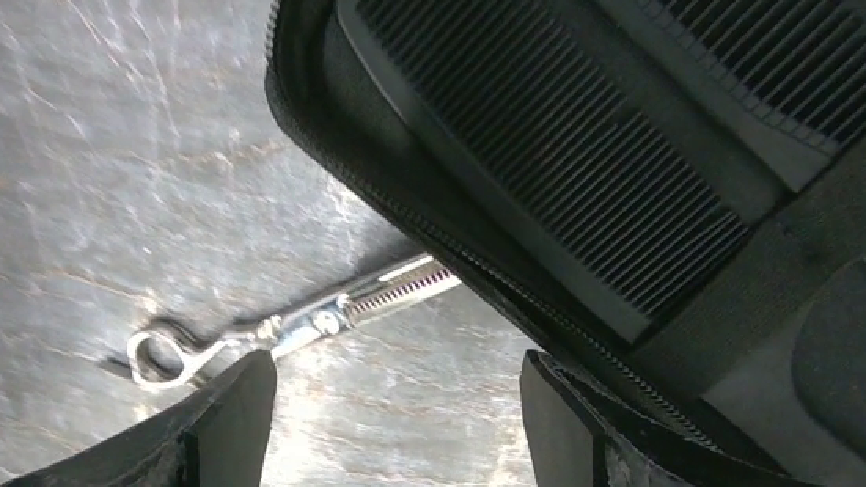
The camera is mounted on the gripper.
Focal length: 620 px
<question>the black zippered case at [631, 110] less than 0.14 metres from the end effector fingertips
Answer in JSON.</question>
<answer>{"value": true}</answer>
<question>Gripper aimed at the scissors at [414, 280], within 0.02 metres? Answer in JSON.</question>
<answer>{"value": true}</answer>
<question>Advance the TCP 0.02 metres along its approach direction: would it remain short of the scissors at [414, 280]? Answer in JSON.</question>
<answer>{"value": true}</answer>
